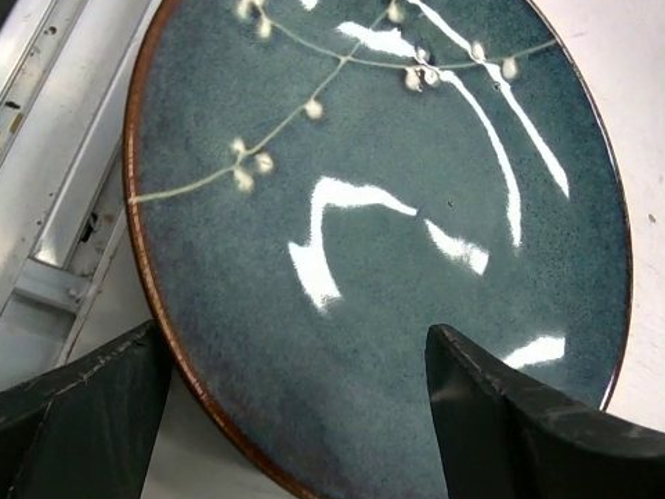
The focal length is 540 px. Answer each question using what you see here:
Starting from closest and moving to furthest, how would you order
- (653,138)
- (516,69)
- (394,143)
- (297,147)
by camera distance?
(297,147), (394,143), (516,69), (653,138)

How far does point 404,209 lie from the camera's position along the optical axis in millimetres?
202

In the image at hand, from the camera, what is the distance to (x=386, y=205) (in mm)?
197

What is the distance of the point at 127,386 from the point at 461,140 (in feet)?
0.533

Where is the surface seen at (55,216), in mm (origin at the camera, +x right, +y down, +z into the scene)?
(-80, -10, 154)

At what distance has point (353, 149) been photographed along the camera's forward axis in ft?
0.632

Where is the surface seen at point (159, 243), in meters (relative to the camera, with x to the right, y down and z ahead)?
(-0.042, -0.001, 0.132)

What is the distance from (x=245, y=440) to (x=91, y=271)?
0.218 ft

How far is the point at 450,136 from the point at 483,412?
145 mm

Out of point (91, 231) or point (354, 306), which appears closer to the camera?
point (91, 231)

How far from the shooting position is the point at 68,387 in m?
0.092

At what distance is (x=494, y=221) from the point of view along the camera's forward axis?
0.740 feet

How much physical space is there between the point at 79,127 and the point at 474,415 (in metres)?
0.140

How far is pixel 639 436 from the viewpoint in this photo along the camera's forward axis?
0.238ft

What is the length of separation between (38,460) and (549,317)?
0.198m

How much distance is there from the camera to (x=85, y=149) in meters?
0.163

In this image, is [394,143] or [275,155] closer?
[275,155]

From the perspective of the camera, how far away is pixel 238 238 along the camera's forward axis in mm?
156

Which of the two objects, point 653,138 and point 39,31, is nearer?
point 39,31

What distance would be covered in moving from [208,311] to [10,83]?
9.3 centimetres

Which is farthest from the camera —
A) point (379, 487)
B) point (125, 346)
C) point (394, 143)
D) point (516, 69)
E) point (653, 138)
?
point (653, 138)

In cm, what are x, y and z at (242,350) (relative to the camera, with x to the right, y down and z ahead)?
(-2.4, 2.7, 14.4)

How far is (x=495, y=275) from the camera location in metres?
0.221
